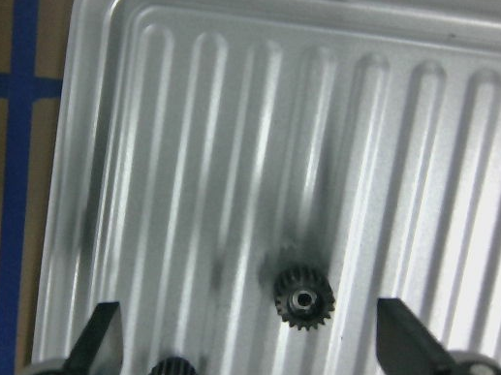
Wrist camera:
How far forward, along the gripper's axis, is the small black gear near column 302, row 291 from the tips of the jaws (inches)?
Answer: 0.4 in
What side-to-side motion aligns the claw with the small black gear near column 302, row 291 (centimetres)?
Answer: 2.2 cm right
